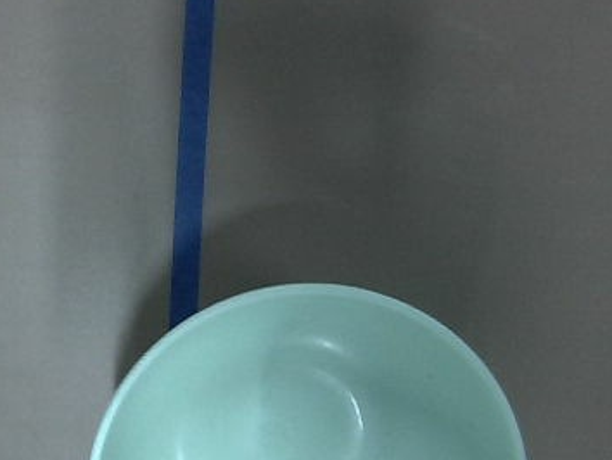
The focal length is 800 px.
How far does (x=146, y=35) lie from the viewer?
0.275m

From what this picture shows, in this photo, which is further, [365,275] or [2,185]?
[365,275]

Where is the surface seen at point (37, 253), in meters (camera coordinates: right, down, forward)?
(-0.096, 0.008, 0.280)

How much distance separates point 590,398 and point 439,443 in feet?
0.232

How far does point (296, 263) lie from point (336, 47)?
78mm

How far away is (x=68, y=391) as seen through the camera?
0.288 m

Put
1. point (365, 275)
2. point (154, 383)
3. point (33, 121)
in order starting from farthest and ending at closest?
point (365, 275), point (33, 121), point (154, 383)

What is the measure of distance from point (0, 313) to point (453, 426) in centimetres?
16.4

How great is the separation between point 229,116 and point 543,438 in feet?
0.560

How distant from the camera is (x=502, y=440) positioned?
25.4cm

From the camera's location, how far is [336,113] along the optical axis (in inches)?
11.29

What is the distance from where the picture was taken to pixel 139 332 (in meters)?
0.288

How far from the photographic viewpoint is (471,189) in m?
0.297

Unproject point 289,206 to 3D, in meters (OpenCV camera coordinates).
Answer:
(-0.006, -0.008, 0.289)

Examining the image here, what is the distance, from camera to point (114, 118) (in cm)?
27.7

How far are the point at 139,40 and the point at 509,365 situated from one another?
0.180 m

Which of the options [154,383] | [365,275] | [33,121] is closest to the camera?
[154,383]

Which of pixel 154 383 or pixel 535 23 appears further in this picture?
pixel 535 23

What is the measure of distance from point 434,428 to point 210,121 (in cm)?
13.2

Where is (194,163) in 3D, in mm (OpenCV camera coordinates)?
(-40, -24, 283)

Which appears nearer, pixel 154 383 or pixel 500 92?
pixel 154 383

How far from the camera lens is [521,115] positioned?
29.5cm

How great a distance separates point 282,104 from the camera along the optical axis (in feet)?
0.931
